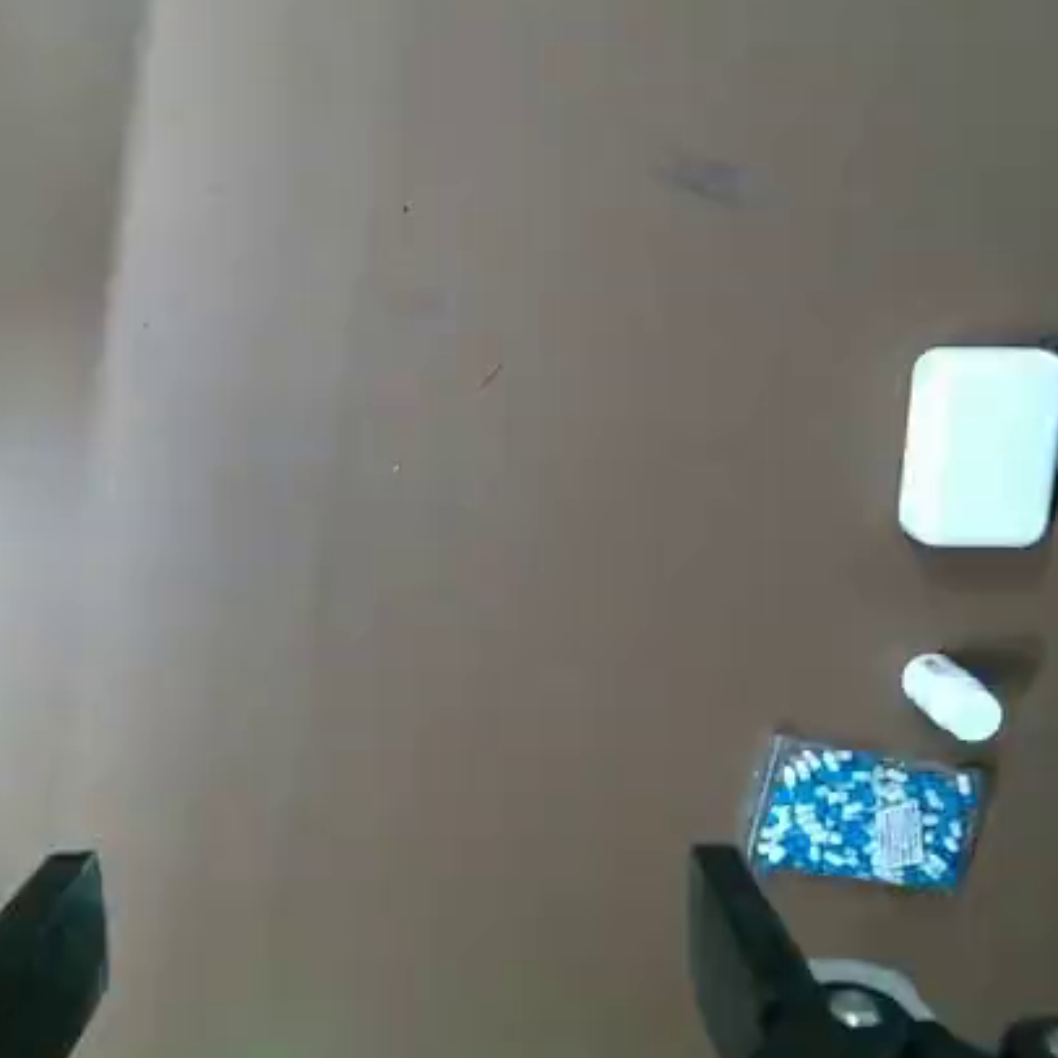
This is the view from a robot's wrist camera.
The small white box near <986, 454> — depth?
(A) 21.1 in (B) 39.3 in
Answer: A
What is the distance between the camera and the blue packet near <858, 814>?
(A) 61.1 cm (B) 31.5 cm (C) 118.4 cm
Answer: A
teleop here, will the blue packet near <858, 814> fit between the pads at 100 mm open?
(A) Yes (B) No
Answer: A
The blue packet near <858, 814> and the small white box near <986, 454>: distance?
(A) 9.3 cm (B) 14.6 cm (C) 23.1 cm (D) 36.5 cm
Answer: C
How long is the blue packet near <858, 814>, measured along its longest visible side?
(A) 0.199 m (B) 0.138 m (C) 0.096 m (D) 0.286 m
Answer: B
